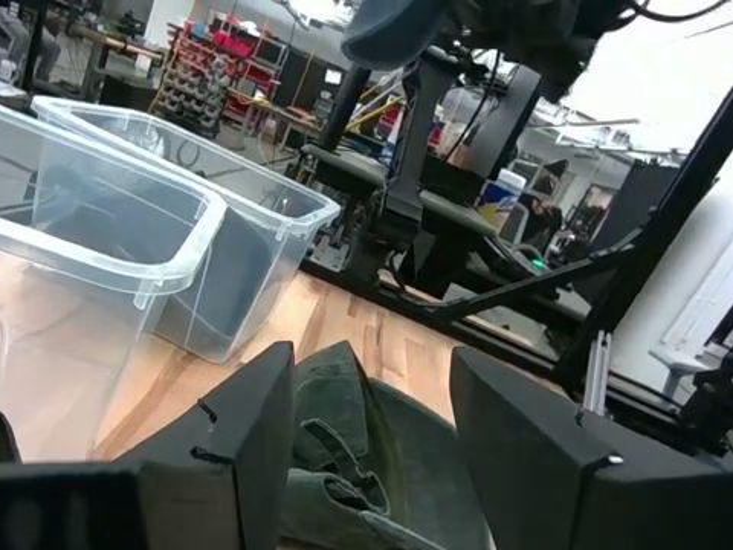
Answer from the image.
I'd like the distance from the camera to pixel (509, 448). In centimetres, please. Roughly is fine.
8 cm.
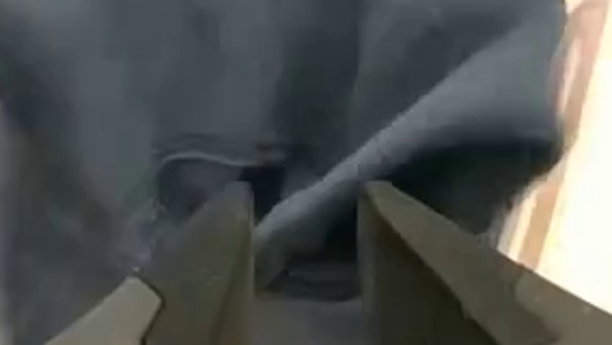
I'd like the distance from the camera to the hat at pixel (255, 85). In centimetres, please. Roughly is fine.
23 cm.
